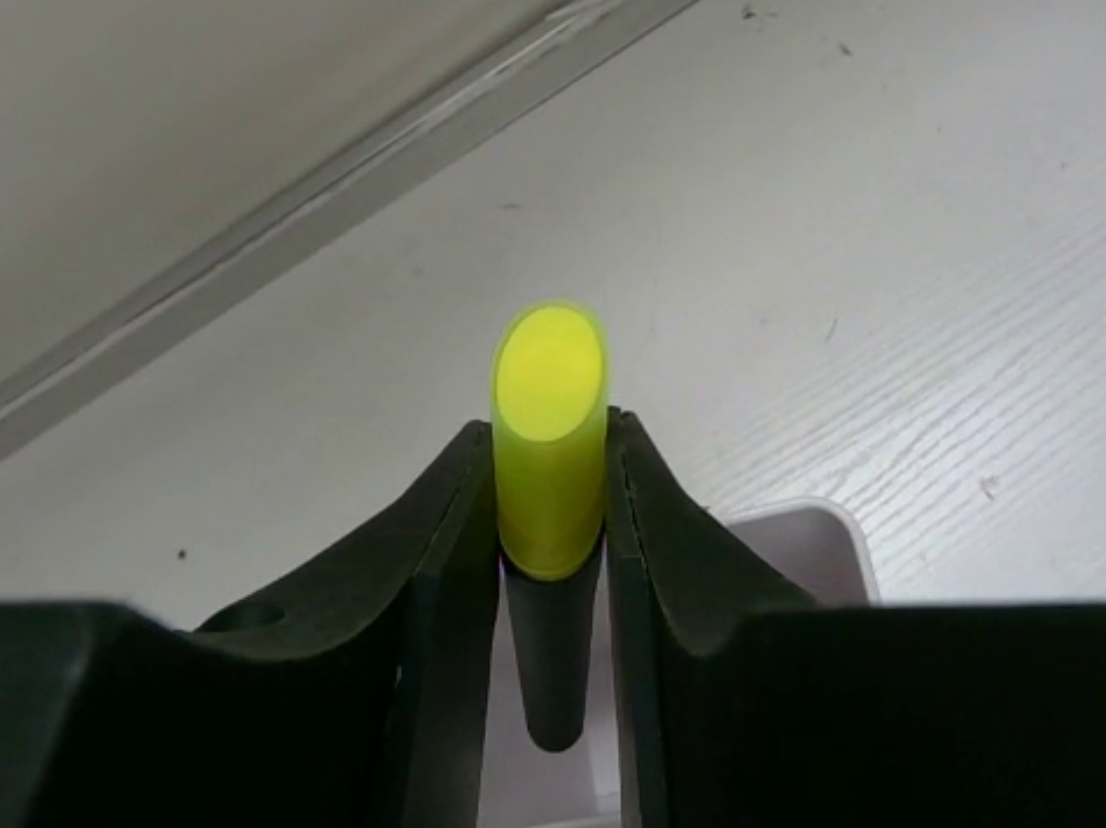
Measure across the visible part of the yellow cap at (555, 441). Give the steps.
Real size ≈ 1.5 cm
Edges: (493, 441), (603, 441)
Size in the image = 603 - 493 = 110 px
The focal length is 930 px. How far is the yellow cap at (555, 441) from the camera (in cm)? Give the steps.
Distance = focal length * real size / size in the image = 930 * 1.5 / 110 = 12.7 cm
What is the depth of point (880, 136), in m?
0.353
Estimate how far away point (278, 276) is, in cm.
40.0
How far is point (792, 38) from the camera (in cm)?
38.1
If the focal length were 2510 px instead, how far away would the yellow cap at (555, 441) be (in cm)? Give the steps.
Distance = focal length * real size / size in the image = 2510 * 1.5 / 110 = 34.2 cm
